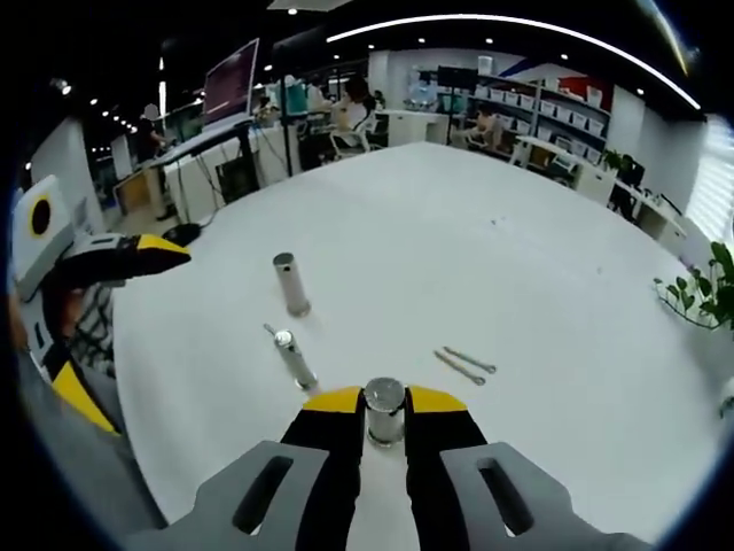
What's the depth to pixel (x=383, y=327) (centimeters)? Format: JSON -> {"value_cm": 22.2}
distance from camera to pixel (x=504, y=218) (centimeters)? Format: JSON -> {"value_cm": 39.5}
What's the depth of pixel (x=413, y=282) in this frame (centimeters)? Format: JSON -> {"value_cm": 26.7}
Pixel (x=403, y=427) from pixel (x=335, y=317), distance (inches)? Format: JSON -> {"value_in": 5.2}
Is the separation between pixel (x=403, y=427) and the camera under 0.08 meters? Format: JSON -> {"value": false}
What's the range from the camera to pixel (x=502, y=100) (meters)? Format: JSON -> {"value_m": 3.291}
